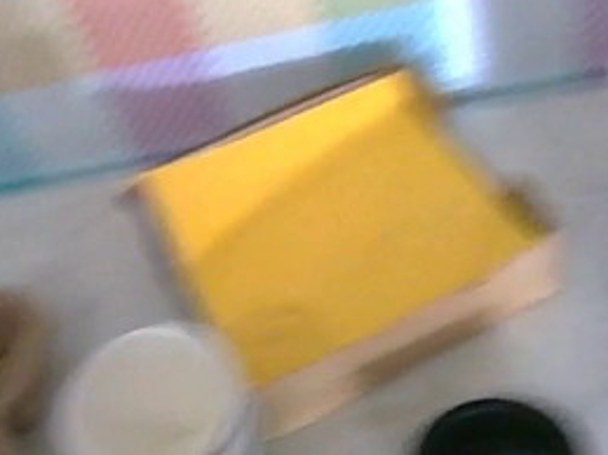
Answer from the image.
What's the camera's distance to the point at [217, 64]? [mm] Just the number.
716
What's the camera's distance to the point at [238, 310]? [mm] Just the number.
593
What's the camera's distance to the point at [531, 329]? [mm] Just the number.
580
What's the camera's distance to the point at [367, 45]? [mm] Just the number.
708
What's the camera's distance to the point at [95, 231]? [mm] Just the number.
721
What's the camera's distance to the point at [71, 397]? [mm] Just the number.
440
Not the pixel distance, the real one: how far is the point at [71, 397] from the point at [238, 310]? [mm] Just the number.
171
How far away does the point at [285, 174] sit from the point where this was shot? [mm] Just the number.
648
